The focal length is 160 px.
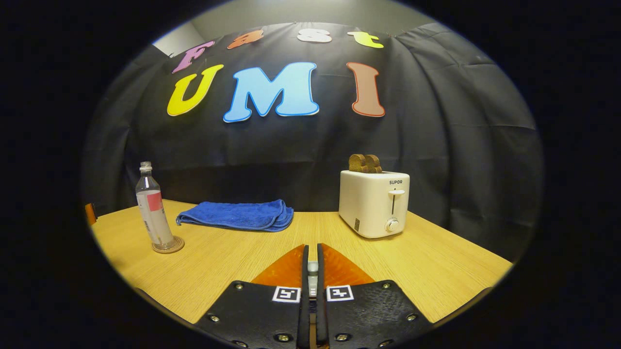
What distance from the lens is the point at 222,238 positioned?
30.3cm

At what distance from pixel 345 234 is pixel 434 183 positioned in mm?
435

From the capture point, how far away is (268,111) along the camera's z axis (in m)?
0.472

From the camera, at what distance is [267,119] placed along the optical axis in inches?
18.79

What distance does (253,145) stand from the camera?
486 mm

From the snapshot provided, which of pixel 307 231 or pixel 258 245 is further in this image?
pixel 307 231

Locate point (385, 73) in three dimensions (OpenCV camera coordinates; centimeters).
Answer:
(34.9, -55.7, 49.4)

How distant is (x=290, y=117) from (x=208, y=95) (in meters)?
0.391

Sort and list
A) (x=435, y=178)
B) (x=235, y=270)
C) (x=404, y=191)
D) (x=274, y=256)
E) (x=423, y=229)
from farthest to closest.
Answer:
(x=435, y=178)
(x=423, y=229)
(x=404, y=191)
(x=274, y=256)
(x=235, y=270)

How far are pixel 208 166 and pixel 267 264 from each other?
0.457 meters

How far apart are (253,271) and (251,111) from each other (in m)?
0.532

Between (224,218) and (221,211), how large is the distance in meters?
0.057

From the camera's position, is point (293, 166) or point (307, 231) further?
point (293, 166)

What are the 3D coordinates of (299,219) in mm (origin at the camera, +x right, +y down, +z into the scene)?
(-34, 146, 463)

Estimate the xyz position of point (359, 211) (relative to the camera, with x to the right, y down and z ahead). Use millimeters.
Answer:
(110, 84, 328)

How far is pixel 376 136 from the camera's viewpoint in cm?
51.9

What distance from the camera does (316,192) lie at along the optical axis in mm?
525

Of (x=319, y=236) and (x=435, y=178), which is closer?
(x=319, y=236)

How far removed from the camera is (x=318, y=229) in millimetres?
389

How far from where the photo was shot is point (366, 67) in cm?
48.5

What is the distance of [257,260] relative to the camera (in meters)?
0.237

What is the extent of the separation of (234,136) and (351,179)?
16.44 inches

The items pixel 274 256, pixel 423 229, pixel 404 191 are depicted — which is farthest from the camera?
pixel 423 229
